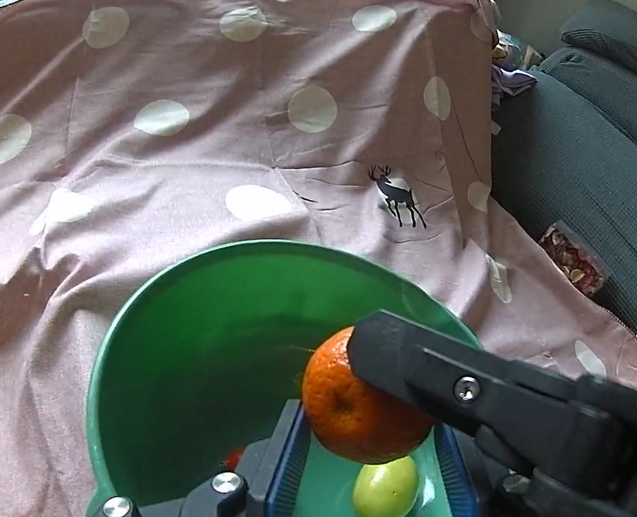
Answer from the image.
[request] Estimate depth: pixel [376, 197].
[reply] 47.4 cm from the camera.
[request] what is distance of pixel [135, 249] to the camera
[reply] That's 28.2 cm.
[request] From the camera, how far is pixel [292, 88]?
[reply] 49.2 cm.
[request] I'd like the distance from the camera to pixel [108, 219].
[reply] 29.1 cm or so.
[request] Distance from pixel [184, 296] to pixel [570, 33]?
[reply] Looks like 105.4 cm.
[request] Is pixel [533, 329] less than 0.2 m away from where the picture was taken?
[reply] nope
